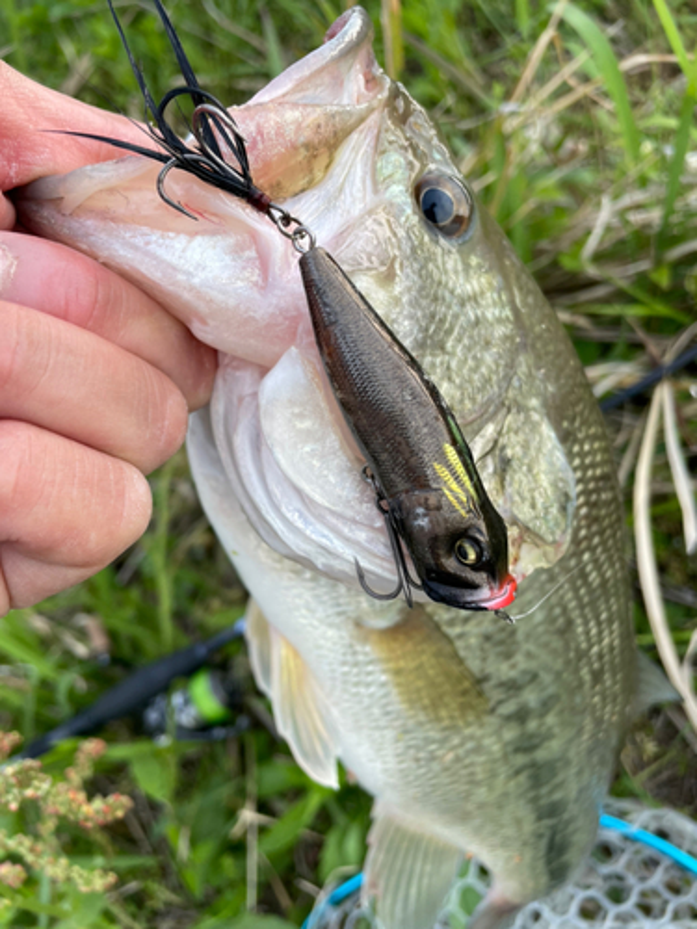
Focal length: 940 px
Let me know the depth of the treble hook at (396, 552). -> 16 cm
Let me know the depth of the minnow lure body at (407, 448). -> 15 cm
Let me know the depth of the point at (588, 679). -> 23 cm
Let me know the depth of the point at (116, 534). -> 16 cm
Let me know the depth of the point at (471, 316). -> 17 cm
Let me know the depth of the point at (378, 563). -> 17 cm
